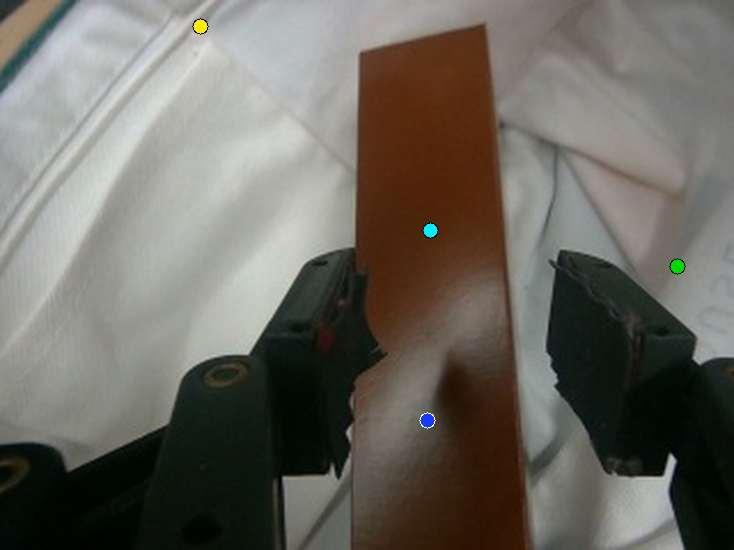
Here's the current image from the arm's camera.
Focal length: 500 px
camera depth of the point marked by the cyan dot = 6.1 inches
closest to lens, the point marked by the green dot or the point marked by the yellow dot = the point marked by the green dot
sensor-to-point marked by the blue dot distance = 5.5 inches
